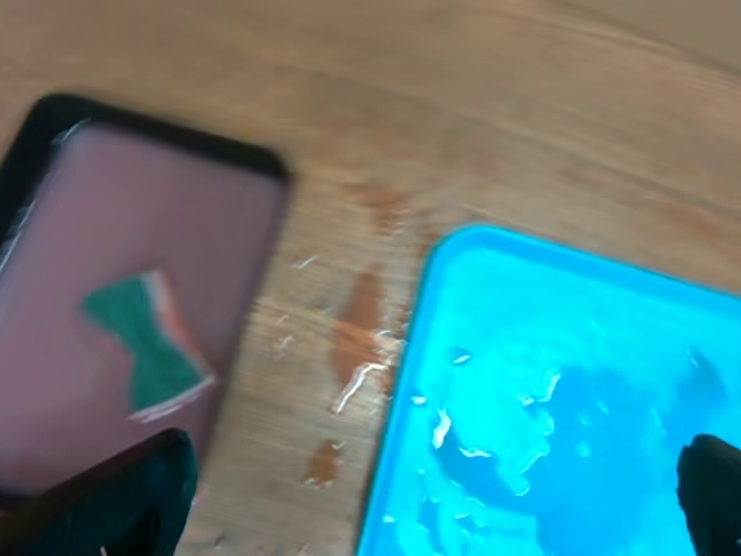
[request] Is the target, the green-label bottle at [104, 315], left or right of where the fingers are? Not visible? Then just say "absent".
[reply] absent
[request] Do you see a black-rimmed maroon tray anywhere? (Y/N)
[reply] Y
